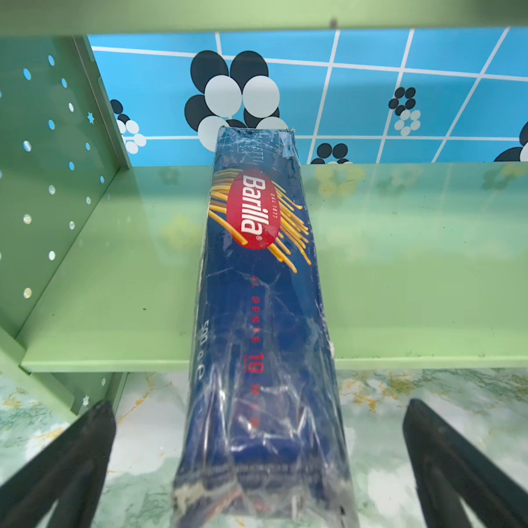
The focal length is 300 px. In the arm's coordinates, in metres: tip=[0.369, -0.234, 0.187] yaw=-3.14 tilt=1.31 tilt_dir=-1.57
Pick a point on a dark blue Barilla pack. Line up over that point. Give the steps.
Dark blue Barilla pack: pixel (263, 460)
Where the gripper would land: (254, 422)
Gap right in the image: about 0.003 m
Gap up in the image: about -0.010 m
Image right, in the arm's axes = (cos(yaw), sin(yaw)) = (cos(-3.14), sin(-3.14)) = (-1.000, -0.002)
Image up, in the arm's axes = (-sin(yaw), cos(yaw)) = (0.002, -1.000)
Move = gap right * image right + gap up * image up = 0.003 * (-1.000, -0.002) + (-0.010) * (0.002, -1.000) = (-0.003, 0.010) m
Goal = tip + move = (0.369, -0.234) + (-0.003, 0.010) = (0.366, -0.224) m
Distance to move = sqrt((-0.003)^2 + 0.010^2) = 0.010 m
Lined up already (within 0.02 m)? 0.010 < 0.02, so yes
